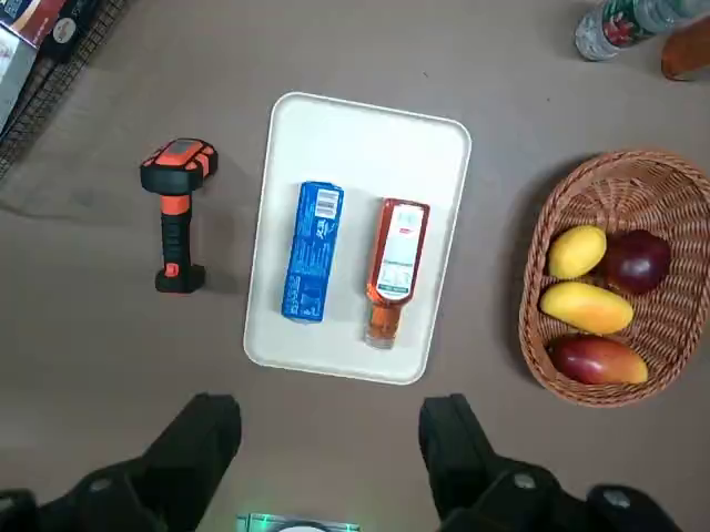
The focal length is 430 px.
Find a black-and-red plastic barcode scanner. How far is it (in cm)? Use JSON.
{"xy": [175, 171], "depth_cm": 46.2}
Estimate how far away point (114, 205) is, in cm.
57.5
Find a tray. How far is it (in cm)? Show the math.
Location: (375, 152)
Endpoints: (330, 374), (375, 107)
Apparent size = √((375 - 330)² + (374 - 107)²) = 271 px
True size ≈ 37.7 cm
Distance = focal length · true size / apparent size = 430 · 37.7 / 271 = 59.8 cm
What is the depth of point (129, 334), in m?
0.610
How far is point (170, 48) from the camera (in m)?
0.538
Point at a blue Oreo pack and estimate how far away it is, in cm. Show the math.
Location: (318, 211)
Endpoints: (300, 320), (324, 183)
Apparent size = √((324 - 300)² + (320 - 183)²) = 139 px
True size ≈ 17.5 cm
Distance = focal length · true size / apparent size = 430 · 17.5 / 139 = 54.1 cm
